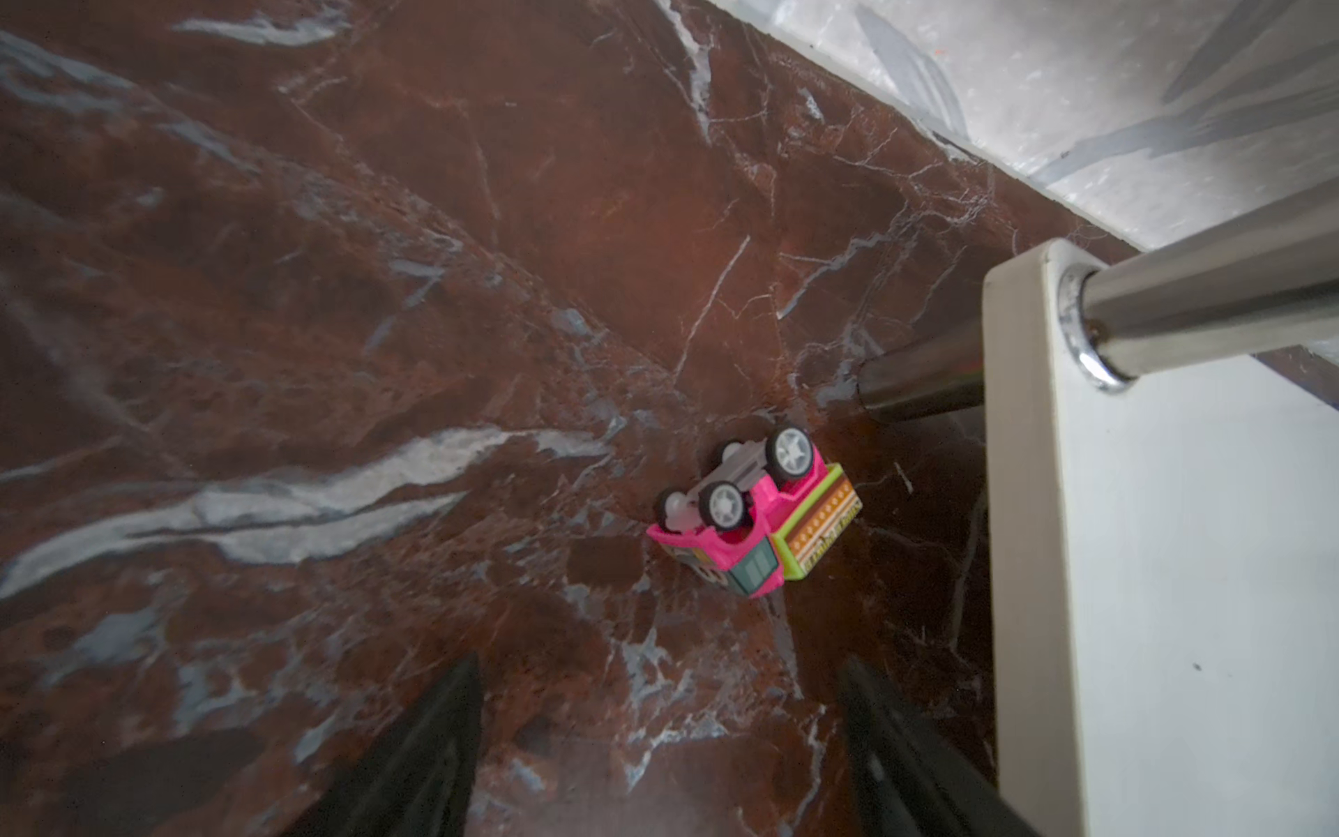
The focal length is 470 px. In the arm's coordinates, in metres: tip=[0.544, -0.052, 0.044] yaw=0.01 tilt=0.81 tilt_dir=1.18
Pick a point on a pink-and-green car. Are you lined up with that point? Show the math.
Pink-and-green car: at (750, 527)
Where the gripper would land if it went straight down: (618, 659)
Error right in the picture: about 0.024 m
Error up in the picture: about 0.030 m
Picture right, in the arm's axes = (cos(yaw), sin(yaw)) = (cos(0.01), sin(0.01)) = (1.000, 0.010)
Picture up, in the arm's axes = (-sin(yaw), cos(yaw)) = (-0.010, 1.000)
Move = error right * picture right + error up * picture up = 0.024 * (1.000, 0.010) + 0.030 * (-0.010, 1.000) = (0.024, 0.030) m
Goal = tip + move = (0.544, -0.052) + (0.024, 0.030) = (0.568, -0.022) m
Length of the move = sqrt(0.024^2 + 0.030^2) = 0.038 m
Lined up (within 0.02 m)? 0.038 >= 0.02, so no
